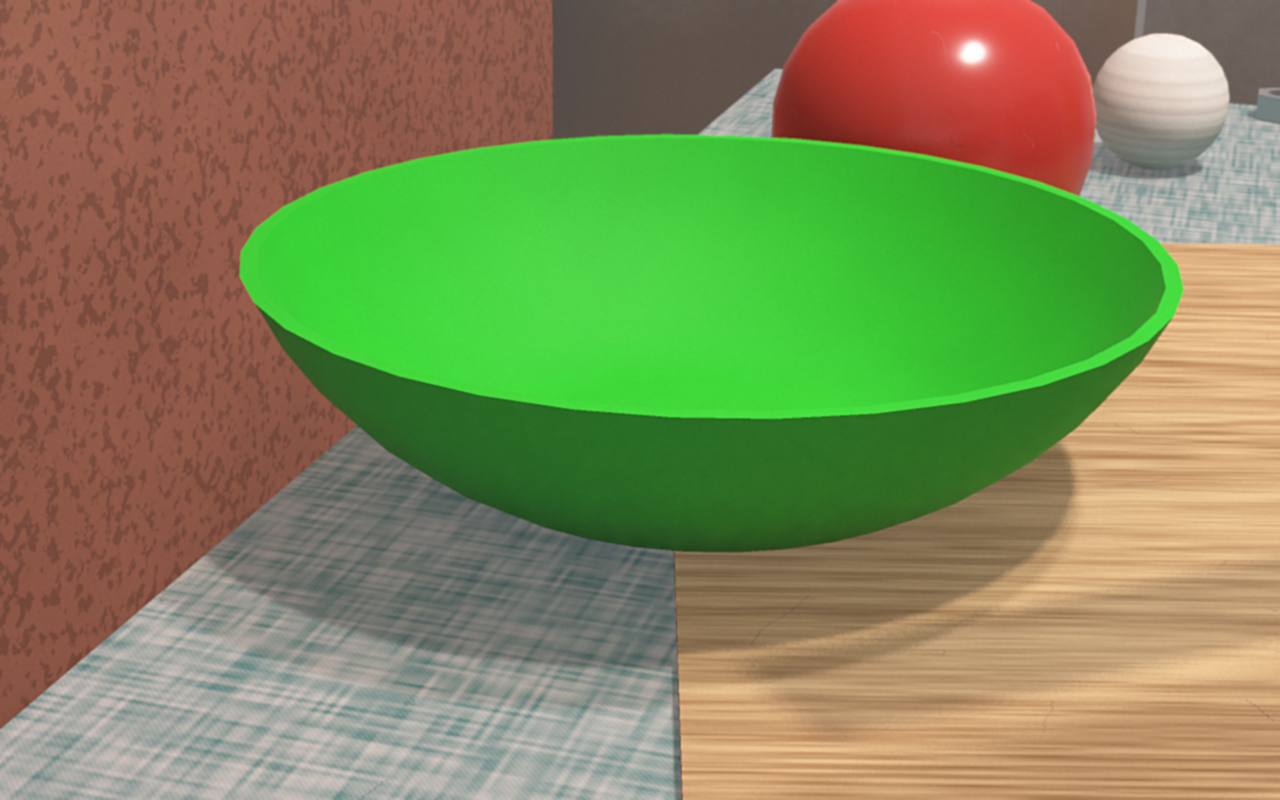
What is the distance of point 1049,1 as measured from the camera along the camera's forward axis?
6.195ft

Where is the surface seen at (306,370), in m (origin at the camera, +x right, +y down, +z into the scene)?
(-0.054, -0.005, 0.325)

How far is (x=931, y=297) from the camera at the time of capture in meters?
0.411

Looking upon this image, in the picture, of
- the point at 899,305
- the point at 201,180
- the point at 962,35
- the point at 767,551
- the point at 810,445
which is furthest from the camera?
the point at 201,180

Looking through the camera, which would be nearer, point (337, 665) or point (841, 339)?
point (337, 665)

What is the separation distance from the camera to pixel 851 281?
0.422m

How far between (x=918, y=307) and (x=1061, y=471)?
53mm

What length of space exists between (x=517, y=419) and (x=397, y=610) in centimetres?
5.1

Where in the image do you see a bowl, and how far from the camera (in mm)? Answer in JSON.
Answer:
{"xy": [709, 326], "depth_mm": 422}

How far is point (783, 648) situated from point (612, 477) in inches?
1.57

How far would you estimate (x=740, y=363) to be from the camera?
41.5 cm

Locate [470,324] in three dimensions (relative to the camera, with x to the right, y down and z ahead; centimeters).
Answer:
(-3.5, -1.5, 40.6)

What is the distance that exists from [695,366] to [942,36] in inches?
3.87

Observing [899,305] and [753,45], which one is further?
[753,45]

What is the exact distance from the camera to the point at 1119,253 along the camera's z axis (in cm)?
37.4

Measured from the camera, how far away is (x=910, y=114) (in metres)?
0.442

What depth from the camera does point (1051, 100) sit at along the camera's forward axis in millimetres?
448

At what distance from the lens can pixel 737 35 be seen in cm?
198.9
